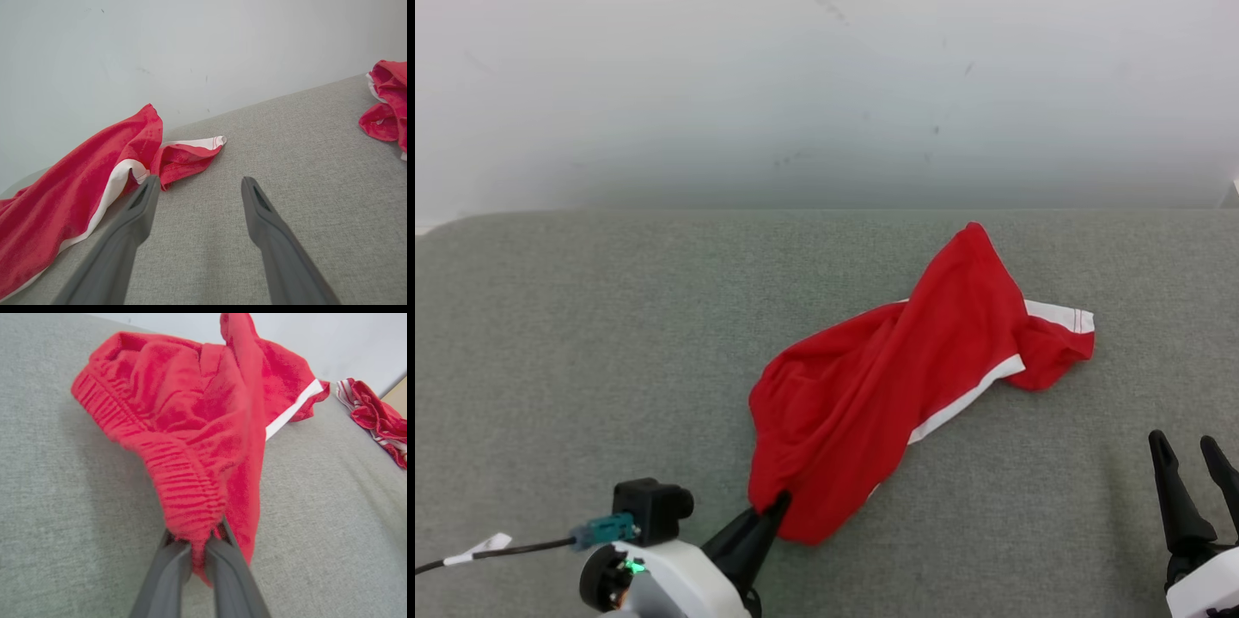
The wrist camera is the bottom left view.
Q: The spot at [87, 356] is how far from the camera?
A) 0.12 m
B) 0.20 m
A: B
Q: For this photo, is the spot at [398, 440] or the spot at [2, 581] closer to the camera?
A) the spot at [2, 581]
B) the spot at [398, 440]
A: A
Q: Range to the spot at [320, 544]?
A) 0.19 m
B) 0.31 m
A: A
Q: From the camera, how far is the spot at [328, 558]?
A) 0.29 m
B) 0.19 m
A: B
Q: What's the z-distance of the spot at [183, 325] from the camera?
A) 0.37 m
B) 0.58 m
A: B
